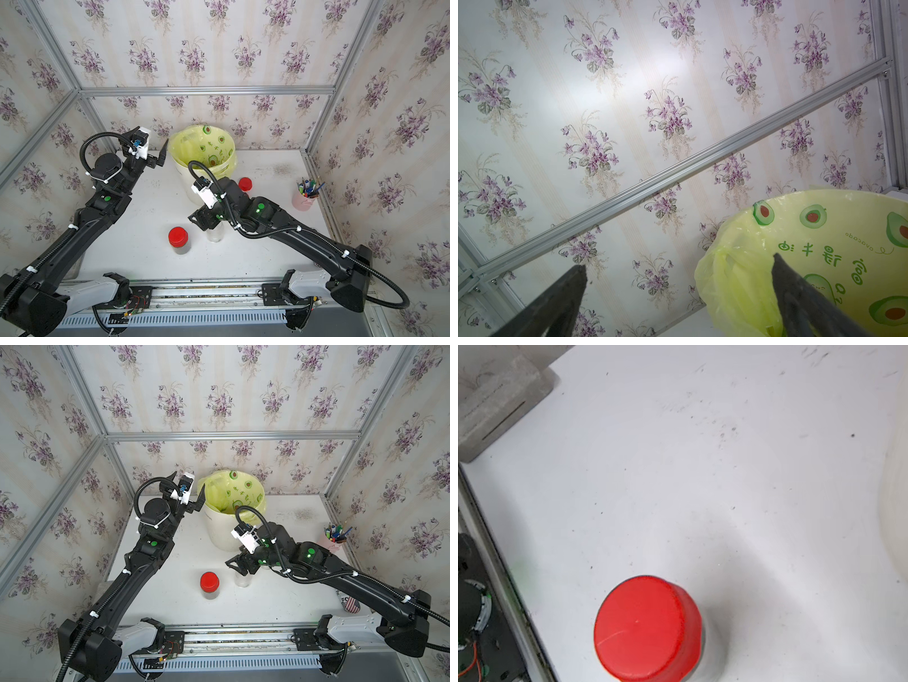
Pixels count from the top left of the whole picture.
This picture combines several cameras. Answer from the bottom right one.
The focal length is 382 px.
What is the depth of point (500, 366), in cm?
58.7
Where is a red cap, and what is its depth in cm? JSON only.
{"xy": [648, 633], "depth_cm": 24.2}
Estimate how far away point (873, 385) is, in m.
0.432
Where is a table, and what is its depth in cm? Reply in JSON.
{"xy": [741, 487], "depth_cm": 41.9}
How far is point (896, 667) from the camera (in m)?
0.319
